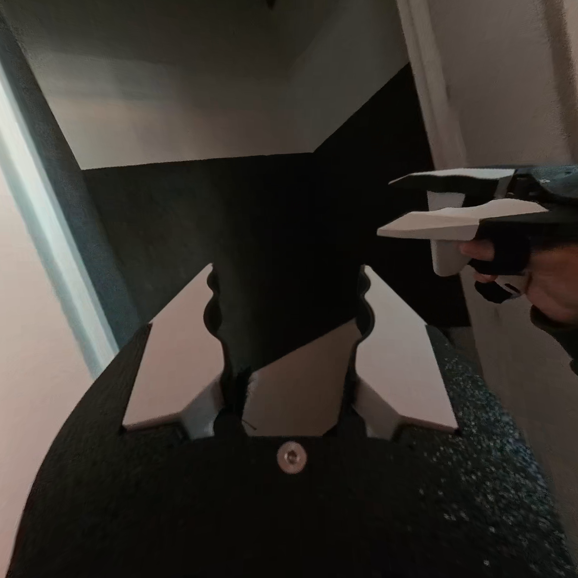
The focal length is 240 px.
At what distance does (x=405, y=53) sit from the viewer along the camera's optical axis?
1.083 metres

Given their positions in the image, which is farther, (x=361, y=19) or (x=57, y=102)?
(x=361, y=19)

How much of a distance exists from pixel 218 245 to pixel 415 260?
1.076 metres

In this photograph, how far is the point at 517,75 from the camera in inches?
18.75

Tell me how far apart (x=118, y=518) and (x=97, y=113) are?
1.627 metres

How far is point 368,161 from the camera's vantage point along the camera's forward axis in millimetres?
1341

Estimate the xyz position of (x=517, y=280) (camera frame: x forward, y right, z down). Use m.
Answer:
(0.220, 0.208, -0.008)

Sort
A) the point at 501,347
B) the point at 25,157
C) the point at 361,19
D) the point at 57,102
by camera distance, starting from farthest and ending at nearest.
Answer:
1. the point at 361,19
2. the point at 57,102
3. the point at 501,347
4. the point at 25,157

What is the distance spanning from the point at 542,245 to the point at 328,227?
1.569 m

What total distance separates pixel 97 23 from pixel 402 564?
6.391 ft

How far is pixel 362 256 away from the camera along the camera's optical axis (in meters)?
1.561

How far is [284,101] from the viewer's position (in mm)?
1646

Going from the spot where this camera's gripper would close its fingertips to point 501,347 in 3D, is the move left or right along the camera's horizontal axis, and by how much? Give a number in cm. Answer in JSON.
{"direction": "right", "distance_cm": 62.6}

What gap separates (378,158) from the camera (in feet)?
4.224

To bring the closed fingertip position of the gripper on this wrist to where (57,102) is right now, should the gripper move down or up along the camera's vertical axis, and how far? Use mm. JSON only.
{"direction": "up", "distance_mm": 798}

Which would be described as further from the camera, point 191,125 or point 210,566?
point 191,125

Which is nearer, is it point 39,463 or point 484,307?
point 39,463

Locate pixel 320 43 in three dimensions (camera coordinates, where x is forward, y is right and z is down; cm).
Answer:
(141.3, 18.5, -143.2)

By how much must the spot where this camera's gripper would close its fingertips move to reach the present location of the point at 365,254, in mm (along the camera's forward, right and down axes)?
(1391, 486, -206)

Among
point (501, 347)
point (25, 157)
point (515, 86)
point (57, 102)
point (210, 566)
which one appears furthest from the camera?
point (57, 102)

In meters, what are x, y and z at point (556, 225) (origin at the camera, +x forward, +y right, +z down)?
(0.145, 0.160, -0.038)

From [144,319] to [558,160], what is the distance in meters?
1.437

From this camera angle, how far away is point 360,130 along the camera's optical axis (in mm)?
1330

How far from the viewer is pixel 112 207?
111.6 cm

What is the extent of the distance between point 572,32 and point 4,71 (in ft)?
2.647

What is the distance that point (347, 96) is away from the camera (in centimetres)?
136.3

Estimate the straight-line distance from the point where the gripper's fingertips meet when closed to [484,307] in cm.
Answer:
83.0
